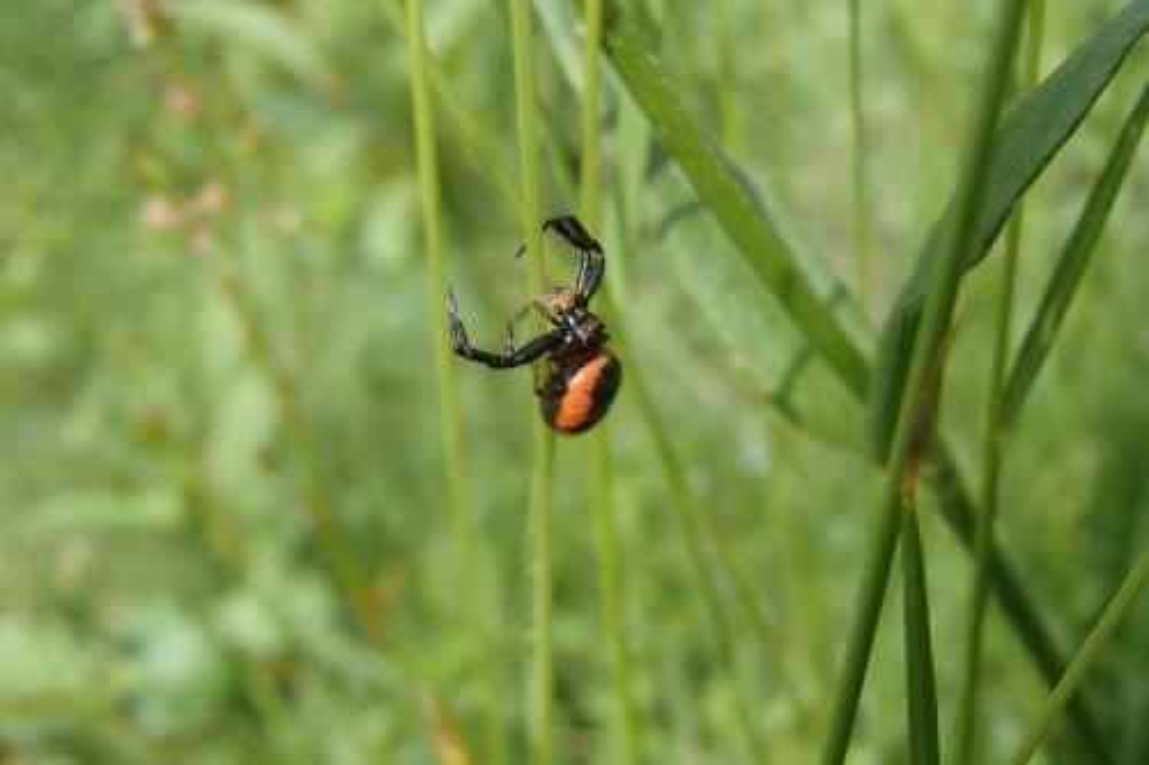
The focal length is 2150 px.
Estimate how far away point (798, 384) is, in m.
0.097
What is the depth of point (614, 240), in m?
0.101
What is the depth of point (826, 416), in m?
0.098
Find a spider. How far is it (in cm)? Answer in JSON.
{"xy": [564, 343], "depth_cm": 11.3}
